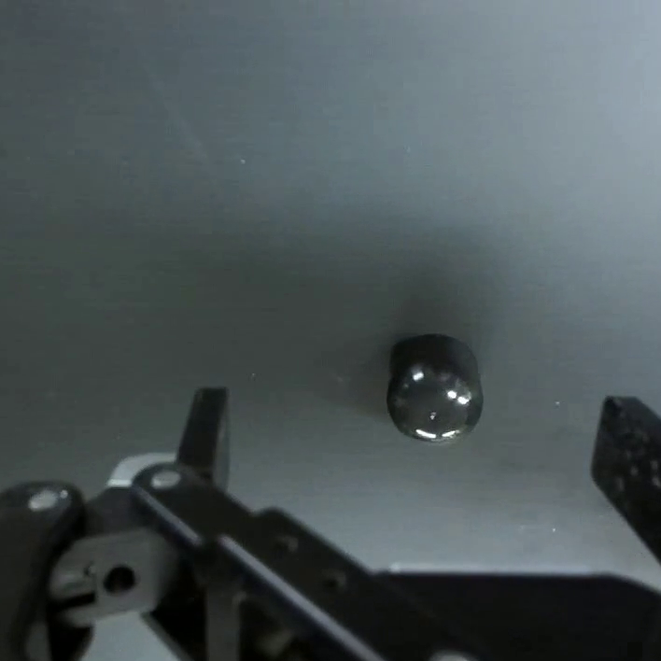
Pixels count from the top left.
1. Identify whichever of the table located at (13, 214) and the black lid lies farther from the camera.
the table
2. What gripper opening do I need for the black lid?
about 4.9 centimeters
